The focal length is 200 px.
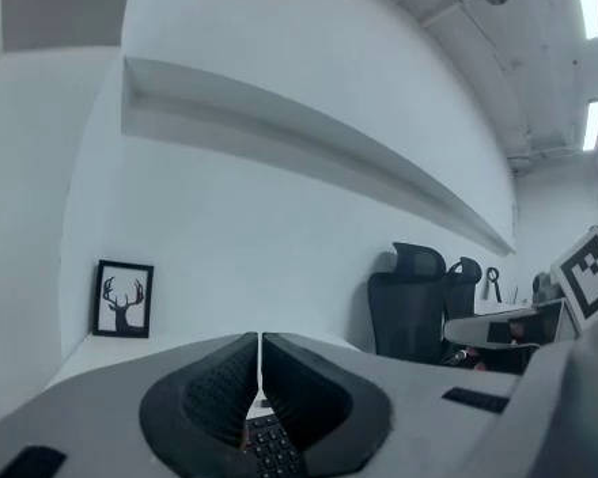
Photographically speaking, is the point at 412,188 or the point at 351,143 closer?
the point at 351,143

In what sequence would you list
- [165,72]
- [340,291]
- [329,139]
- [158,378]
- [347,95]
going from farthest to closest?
[340,291] → [329,139] → [347,95] → [165,72] → [158,378]

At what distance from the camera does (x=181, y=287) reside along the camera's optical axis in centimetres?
50.8

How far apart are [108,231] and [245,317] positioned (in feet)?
1.570

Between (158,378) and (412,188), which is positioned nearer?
(158,378)

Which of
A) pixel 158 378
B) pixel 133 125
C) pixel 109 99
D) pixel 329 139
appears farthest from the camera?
pixel 329 139

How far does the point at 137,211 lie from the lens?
1.453ft

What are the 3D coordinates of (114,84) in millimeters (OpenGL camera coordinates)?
(-417, 373, -288)

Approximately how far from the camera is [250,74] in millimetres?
435

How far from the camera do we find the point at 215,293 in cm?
56.1

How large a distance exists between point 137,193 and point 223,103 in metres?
0.370

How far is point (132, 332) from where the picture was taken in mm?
396

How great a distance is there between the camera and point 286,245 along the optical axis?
2.242 feet

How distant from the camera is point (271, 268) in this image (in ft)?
2.152

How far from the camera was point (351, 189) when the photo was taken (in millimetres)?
840

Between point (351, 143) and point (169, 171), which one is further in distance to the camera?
point (351, 143)

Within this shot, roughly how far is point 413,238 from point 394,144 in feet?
1.873

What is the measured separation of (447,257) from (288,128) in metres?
1.418

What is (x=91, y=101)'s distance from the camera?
0.776ft

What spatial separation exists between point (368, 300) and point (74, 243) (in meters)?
0.940

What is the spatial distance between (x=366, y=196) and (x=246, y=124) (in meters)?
0.574

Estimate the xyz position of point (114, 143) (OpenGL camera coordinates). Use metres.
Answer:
(-0.479, 0.260, -0.377)

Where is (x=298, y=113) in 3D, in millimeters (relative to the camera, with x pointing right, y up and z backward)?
(9, 382, -569)
